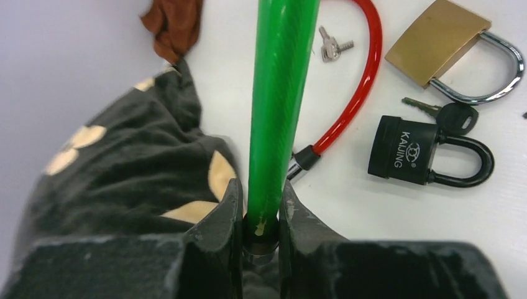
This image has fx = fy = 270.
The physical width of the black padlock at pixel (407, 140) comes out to 4.7 cm.
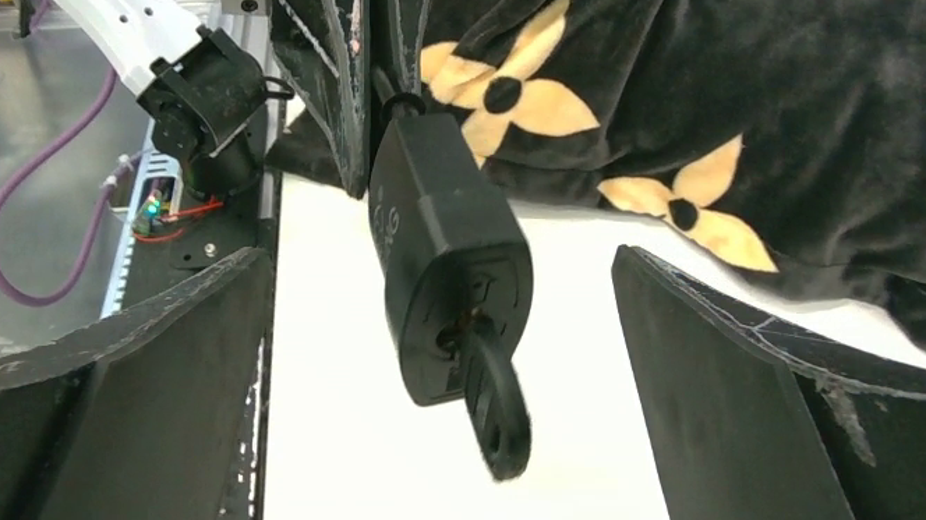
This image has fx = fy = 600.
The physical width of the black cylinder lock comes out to 3.2 cm.
